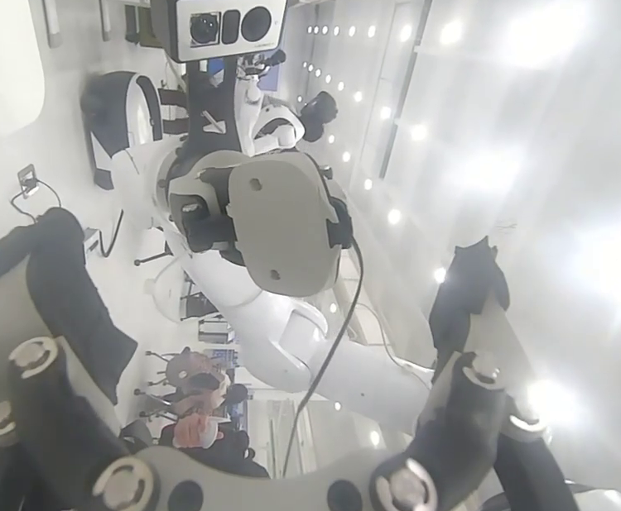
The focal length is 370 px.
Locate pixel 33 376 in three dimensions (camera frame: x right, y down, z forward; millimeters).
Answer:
(-52, 22, 65)

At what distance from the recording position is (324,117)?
7.620ft

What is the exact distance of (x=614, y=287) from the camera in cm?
407.8

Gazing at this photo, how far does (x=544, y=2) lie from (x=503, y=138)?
1586 millimetres

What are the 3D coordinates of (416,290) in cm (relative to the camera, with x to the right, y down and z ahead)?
(167.7, 54.9, 622.0)

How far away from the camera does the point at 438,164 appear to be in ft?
19.208

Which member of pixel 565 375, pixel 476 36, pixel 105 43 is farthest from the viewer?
pixel 476 36

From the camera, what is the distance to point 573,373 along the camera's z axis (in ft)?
14.580

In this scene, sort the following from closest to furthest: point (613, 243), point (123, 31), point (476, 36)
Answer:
point (123, 31)
point (613, 243)
point (476, 36)

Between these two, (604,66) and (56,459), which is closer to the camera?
(56,459)

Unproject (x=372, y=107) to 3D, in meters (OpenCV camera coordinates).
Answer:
(1.106, -2.791, 6.890)

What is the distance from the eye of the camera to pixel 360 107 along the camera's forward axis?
7.052 metres

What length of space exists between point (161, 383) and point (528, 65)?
562.0 centimetres

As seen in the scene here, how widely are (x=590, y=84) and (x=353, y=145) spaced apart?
3759 mm

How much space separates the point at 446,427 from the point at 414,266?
6383 mm

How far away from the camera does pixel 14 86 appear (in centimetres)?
33.6

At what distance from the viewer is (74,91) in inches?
68.71

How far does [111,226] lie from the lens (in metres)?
2.357

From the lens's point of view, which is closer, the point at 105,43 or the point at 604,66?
the point at 105,43

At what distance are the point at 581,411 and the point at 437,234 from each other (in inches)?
105.86

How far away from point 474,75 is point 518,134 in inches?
45.61

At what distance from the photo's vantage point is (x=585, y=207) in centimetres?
425.1

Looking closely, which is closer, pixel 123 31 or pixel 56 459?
pixel 56 459
